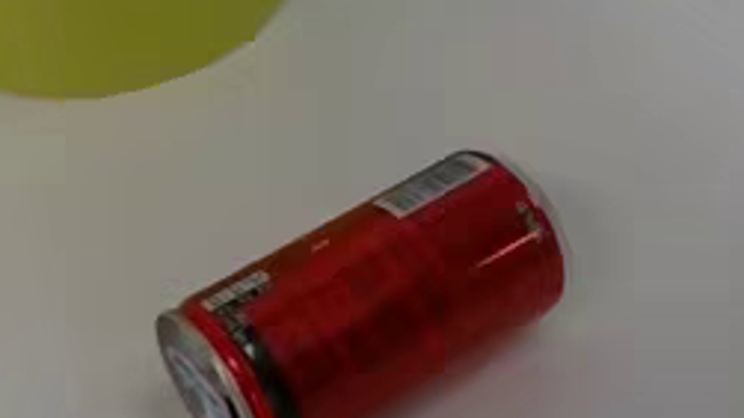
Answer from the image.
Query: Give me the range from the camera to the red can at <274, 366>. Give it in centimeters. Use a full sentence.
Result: Seen from the camera, the red can at <274, 366> lies at a depth of 28.2cm.
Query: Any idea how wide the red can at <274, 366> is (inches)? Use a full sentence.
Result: The estimated width of the red can at <274, 366> is 1.9in.
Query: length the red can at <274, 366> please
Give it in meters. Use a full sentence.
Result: End to end, the red can at <274, 366> spans about 0.109m.
